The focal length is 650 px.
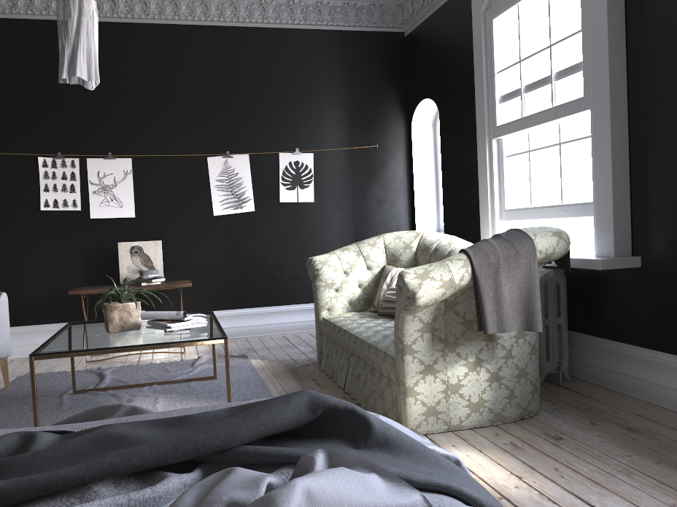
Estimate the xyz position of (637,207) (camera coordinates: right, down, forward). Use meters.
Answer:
(1.90, -0.29, 4.09)

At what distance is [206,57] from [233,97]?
523mm

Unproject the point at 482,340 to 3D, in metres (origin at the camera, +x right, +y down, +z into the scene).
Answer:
(0.82, 0.50, 3.66)

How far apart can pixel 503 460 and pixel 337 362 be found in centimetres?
201

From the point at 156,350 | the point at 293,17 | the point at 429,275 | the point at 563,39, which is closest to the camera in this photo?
the point at 429,275

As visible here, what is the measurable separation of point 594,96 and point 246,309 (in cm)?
453

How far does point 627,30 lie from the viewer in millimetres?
4089

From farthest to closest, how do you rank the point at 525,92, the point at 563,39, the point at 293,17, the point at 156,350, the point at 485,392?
the point at 293,17 → the point at 156,350 → the point at 525,92 → the point at 563,39 → the point at 485,392

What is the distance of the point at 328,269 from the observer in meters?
5.76

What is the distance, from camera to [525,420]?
3773 millimetres

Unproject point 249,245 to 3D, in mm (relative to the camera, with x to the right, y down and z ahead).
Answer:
(-1014, -87, 7419)

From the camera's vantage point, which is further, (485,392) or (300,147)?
(300,147)

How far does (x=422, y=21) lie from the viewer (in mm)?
7286

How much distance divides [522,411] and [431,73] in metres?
4.42

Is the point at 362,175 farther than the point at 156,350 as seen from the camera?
Yes

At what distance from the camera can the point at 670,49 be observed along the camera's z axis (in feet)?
12.3

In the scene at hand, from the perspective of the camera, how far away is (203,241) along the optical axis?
23.9 feet

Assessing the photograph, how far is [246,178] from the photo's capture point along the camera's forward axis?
7.39 meters

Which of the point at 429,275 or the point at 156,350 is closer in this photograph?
the point at 429,275

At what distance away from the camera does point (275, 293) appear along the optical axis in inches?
295

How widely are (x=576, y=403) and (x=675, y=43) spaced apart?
2237 millimetres

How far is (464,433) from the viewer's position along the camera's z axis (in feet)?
11.8

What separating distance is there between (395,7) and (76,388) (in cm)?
553
